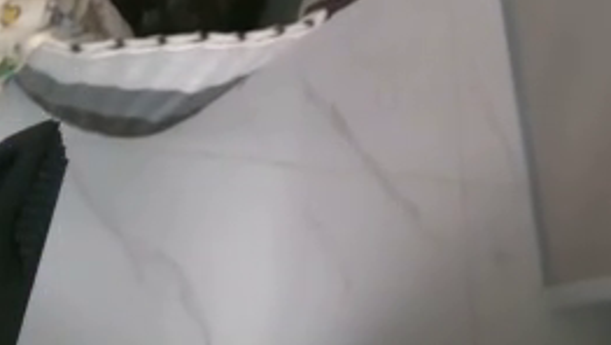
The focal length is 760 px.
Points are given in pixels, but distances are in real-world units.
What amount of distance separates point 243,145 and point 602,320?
2.305 ft

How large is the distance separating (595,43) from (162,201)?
74.3 cm

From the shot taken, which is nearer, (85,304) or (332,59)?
(85,304)

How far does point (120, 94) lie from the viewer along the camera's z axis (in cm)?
73.4

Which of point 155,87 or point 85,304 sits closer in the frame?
point 155,87

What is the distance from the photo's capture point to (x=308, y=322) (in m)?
1.064

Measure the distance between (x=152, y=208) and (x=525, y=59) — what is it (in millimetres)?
723

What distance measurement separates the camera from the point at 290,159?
1104mm

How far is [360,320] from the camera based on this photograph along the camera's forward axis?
3.606ft

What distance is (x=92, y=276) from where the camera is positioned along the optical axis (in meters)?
0.945

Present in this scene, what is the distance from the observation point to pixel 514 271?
124.3 cm

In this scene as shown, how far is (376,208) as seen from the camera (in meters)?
1.151

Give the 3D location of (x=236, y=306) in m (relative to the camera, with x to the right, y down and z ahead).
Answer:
(-0.093, 0.181, 1.021)

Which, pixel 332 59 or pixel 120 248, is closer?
pixel 120 248

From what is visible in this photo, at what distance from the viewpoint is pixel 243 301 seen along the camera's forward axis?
102.7 centimetres

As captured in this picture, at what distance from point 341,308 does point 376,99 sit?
0.335 meters

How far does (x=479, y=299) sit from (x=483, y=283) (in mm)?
28

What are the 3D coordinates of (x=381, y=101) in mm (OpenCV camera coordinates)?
(120, -113, 1199)

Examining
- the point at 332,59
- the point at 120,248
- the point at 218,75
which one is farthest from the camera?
the point at 332,59

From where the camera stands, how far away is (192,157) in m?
1.037

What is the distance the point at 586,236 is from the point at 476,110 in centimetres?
27.0

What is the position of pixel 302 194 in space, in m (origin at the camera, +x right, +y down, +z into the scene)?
(-0.005, 0.032, 1.100)

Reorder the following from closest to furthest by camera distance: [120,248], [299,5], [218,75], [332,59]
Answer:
[218,75] < [299,5] < [120,248] < [332,59]
